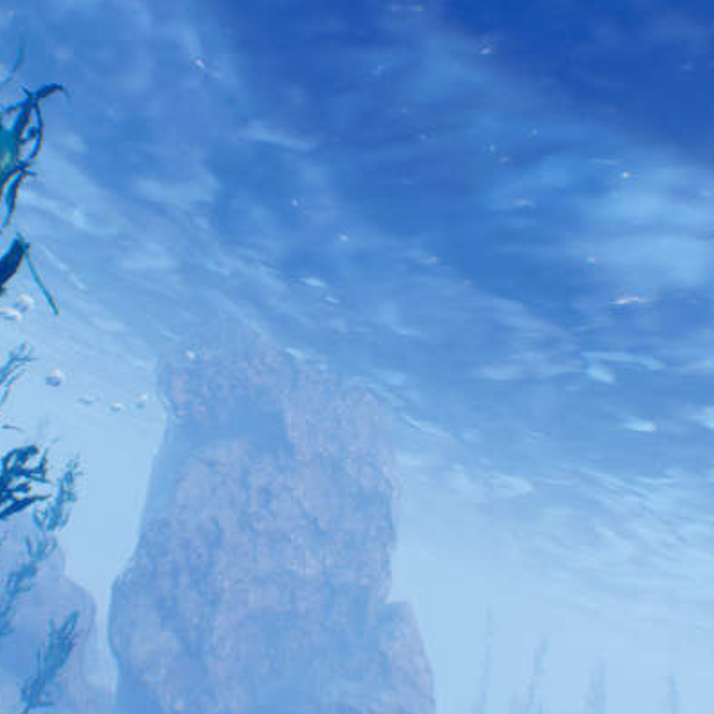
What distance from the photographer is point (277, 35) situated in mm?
9663

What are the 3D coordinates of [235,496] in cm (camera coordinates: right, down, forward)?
(-397, 449, 1815)

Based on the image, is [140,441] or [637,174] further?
[140,441]

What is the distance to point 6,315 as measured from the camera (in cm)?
1496

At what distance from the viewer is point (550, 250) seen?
40.8 feet

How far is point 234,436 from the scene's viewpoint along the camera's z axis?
1982 cm

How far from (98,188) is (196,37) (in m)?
7.14

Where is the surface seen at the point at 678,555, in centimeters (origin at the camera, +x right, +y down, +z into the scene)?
(1485, 938, 2887)

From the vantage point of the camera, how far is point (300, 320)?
1915 cm

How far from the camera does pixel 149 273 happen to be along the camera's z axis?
1966 cm

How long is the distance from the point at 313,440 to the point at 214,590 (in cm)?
613

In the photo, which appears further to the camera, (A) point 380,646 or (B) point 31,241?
(B) point 31,241

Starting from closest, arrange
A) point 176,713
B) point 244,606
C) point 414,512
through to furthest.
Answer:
point 176,713
point 244,606
point 414,512

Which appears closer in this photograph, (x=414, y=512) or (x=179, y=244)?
(x=179, y=244)

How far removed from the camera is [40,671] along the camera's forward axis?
9523 mm

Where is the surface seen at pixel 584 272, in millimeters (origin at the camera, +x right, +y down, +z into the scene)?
(4634, -1749, 12733)

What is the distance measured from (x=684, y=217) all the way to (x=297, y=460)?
13.2 m

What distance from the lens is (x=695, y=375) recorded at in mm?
14914

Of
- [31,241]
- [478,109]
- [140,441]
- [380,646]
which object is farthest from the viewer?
[140,441]

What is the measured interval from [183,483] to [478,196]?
12137 mm

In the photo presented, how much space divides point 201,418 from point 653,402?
13962mm

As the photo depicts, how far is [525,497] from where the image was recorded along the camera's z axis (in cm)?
2881

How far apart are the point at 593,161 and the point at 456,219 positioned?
2940 millimetres
